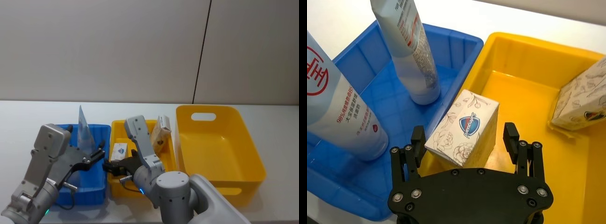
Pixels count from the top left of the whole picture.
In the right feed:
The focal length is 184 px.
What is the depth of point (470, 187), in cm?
10.9
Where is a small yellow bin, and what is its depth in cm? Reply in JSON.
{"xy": [531, 65], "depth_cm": 26.4}
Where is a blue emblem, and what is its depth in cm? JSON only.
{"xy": [463, 126], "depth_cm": 12.9}
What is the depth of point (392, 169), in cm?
14.1
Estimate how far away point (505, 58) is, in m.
0.272
